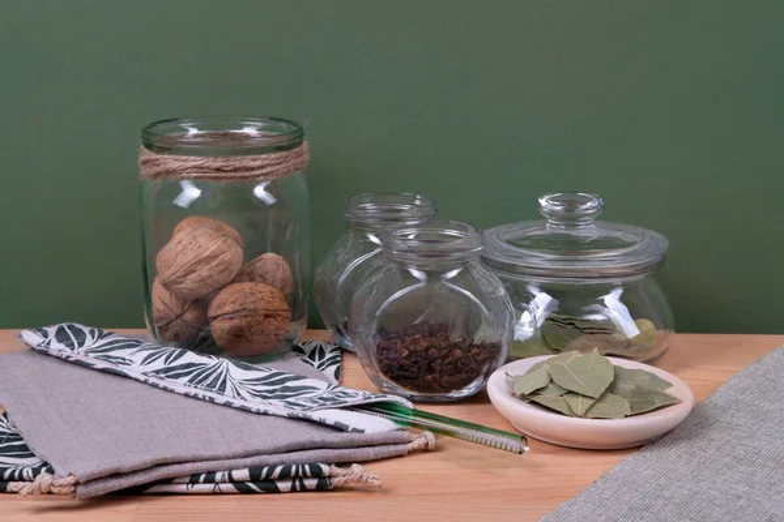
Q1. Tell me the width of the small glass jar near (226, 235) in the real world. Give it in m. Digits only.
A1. 0.080

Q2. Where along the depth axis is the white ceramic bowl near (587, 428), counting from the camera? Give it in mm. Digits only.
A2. 683

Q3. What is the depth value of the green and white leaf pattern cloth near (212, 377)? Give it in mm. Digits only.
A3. 735

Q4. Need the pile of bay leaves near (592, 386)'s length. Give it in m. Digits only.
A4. 0.075

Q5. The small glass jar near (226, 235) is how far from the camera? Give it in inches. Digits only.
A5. 30.7

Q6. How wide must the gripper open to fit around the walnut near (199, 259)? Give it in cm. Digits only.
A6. 3.5

